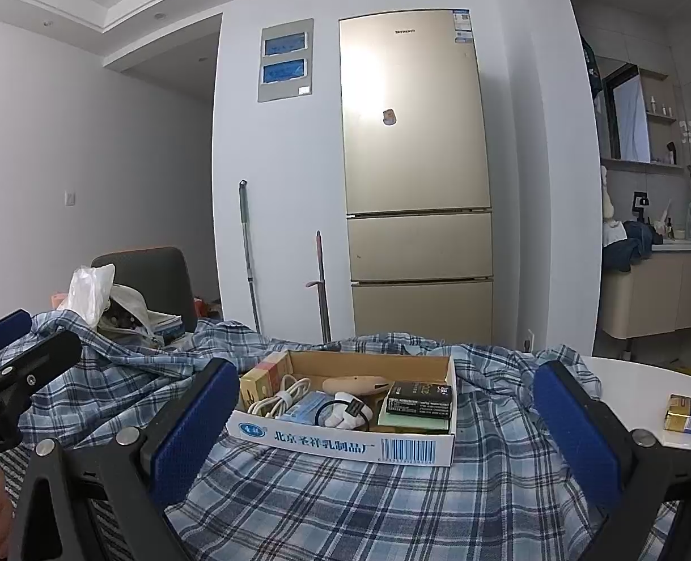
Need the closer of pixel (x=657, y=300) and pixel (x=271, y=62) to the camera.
Pixel (x=657, y=300).

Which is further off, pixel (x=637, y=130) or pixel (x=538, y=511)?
Pixel (x=637, y=130).

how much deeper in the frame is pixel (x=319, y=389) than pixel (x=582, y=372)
0.104 metres.

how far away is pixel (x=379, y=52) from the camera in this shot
1.101 metres.

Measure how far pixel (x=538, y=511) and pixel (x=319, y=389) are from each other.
0.319 metres.

